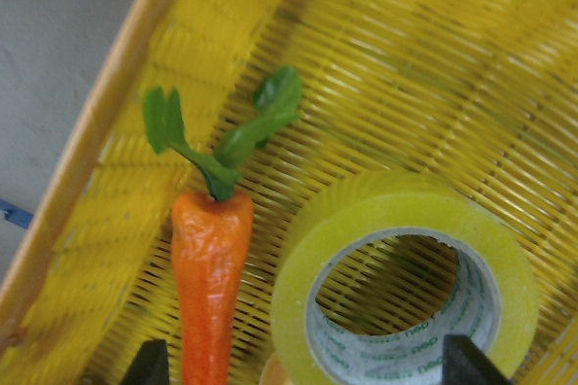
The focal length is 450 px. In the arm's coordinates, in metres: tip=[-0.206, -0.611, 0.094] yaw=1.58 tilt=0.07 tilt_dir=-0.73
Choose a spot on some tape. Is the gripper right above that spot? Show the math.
Tape: pixel (354, 374)
Going straight down, the gripper lands at: (301, 318)
Error right in the picture ≈ 0.024 m
Error up in the picture ≈ -0.032 m
Picture right, in the arm's axes = (cos(yaw), sin(yaw)) = (cos(1.58), sin(1.58)) = (-0.009, 1.000)
Picture up, in the arm's axes = (-sin(yaw), cos(yaw)) = (-1.000, -0.009)
Move = error right · picture right + error up · picture up = 0.024 · (-0.009, 1.000) + (-0.032) · (-1.000, -0.009) = (0.032, 0.024) m
Target = tip + move = (-0.206, -0.611) + (0.032, 0.024) = (-0.174, -0.587) m
Distance to move = √(0.032² + 0.024²) = 0.040 m
Lined up (within 0.02 m)? 0.040 ≥ 0.02, so no
